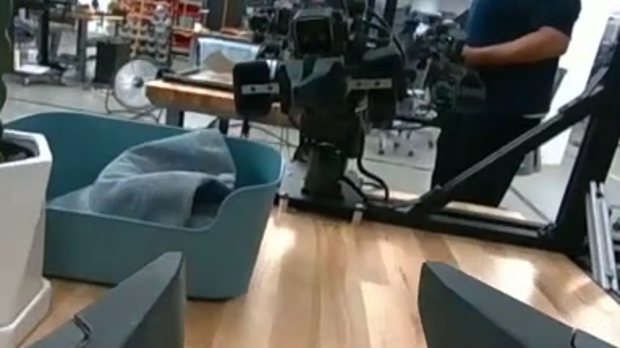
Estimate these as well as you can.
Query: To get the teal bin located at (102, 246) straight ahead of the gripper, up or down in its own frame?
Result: For pointing at the teal bin located at (102, 246), the required vertical shift in the tool frame is down.
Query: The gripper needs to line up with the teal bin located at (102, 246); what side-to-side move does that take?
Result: With respect to the gripper tips, the lateral displacement of the teal bin is 6.3in left.
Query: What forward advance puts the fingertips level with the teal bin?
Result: Counting only the direction the gripper points, the teal bin is ahead of the jaw tips by 12.1in.
